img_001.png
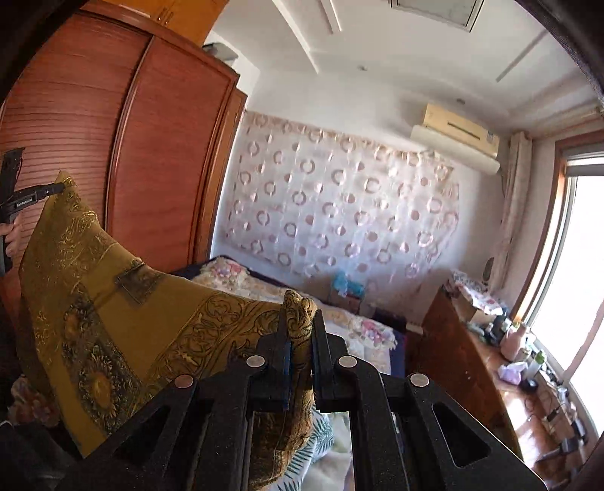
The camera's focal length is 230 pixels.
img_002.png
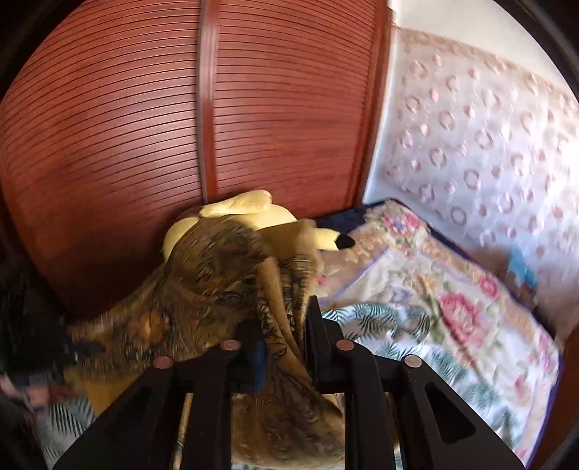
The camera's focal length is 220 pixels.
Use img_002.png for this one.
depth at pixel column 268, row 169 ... 71 cm
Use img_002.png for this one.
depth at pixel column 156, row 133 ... 45 cm
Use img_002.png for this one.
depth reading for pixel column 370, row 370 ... 6 cm
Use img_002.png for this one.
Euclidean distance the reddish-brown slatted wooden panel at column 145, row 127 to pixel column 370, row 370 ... 63 cm
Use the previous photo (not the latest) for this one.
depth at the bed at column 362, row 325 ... 158 cm
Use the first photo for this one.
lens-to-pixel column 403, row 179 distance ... 195 cm
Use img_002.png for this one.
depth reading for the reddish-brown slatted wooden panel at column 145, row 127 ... 42 cm
